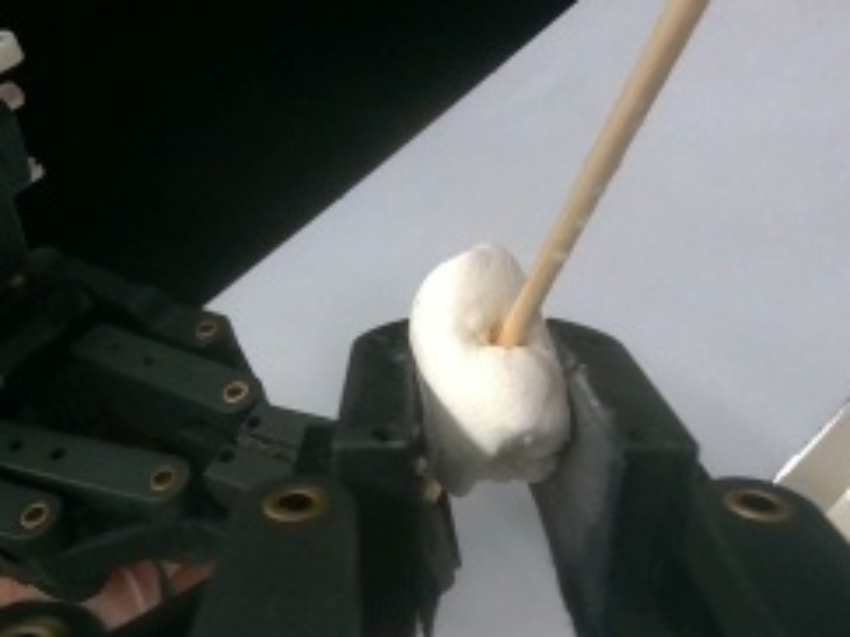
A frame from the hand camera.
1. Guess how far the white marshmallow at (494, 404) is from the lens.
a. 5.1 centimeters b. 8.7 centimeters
b. 8.7 centimeters
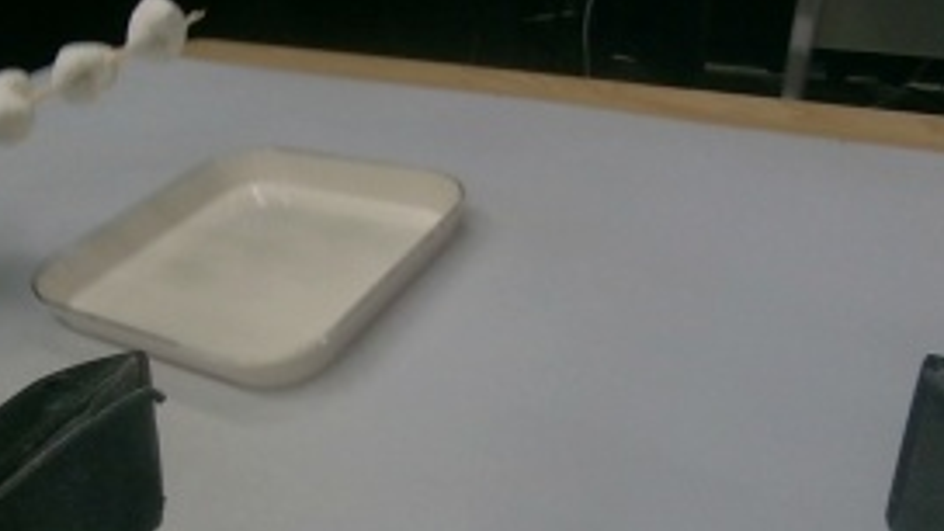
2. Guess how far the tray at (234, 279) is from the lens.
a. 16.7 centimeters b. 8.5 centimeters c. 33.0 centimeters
c. 33.0 centimeters
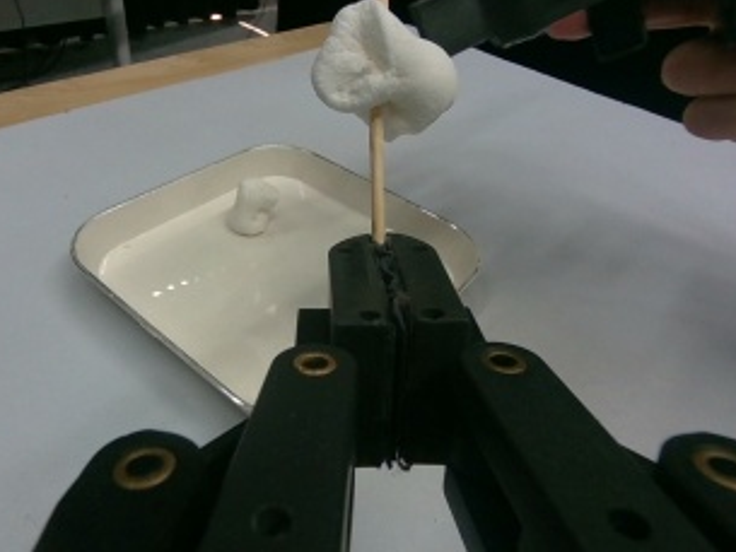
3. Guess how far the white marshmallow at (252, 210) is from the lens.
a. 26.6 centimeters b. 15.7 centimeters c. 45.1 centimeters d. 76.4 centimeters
a. 26.6 centimeters
